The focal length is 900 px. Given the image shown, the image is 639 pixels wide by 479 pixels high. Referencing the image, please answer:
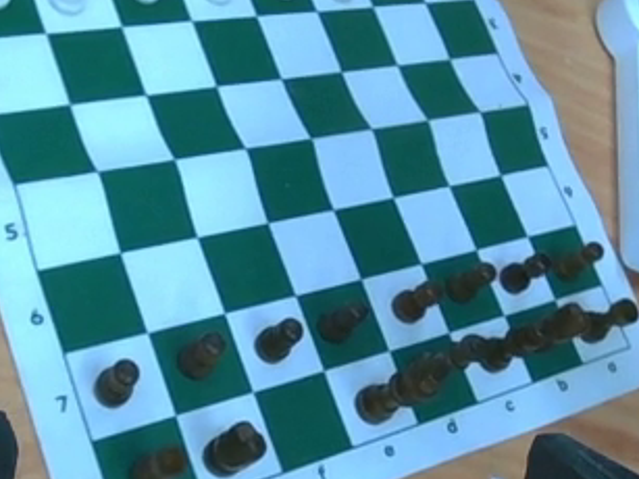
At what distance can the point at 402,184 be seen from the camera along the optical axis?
467 millimetres

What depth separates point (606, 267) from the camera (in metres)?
0.509

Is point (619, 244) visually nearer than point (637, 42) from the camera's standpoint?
Yes

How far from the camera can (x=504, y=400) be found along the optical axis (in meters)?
0.441

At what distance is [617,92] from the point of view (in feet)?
1.885

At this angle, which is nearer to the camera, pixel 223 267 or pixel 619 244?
pixel 223 267

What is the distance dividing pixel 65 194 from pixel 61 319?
57mm

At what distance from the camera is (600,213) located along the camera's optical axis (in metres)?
0.526

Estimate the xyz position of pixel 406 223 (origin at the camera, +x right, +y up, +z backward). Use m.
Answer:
(0.043, 0.007, -0.458)

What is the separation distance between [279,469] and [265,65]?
20.2cm

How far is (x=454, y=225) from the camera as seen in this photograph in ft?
1.548

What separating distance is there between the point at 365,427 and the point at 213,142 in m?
0.150

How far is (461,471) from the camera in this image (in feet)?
1.364

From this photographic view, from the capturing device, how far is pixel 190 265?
395 mm

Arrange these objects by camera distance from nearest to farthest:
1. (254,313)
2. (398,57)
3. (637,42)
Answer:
(254,313) < (398,57) < (637,42)

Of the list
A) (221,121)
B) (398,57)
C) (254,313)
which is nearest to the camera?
(254,313)

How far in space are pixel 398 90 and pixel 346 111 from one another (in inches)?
1.51

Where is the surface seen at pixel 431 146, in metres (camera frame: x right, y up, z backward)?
(0.058, 0.047, -0.484)

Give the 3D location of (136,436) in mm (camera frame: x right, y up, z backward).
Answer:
(-74, -79, -353)

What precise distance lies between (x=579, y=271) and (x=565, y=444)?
36.7 cm

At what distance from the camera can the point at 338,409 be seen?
15.70 inches

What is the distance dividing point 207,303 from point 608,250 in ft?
0.807

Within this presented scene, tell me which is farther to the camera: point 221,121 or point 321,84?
point 321,84
